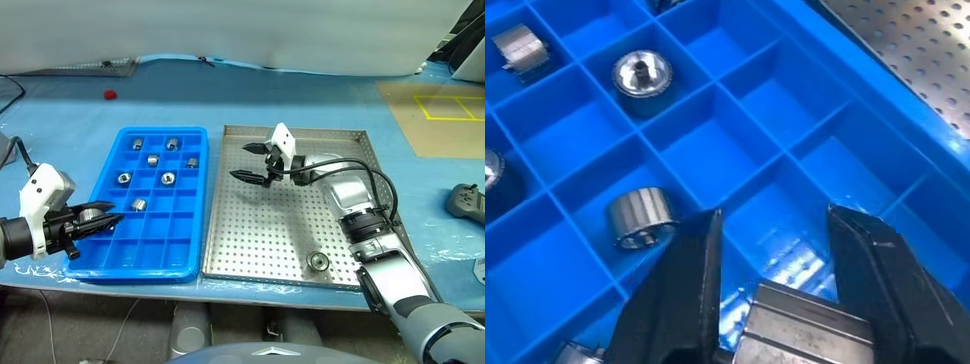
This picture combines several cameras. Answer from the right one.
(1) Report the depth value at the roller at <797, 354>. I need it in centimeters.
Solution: 6.8 centimeters
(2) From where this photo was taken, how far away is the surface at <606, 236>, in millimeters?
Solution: 219 millimeters
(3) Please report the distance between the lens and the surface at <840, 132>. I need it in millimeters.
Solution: 245 millimeters
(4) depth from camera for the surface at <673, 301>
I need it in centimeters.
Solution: 6.7 centimeters
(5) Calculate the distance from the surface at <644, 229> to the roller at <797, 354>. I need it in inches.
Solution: 5.4 inches
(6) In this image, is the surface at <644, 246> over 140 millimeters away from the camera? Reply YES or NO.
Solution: YES
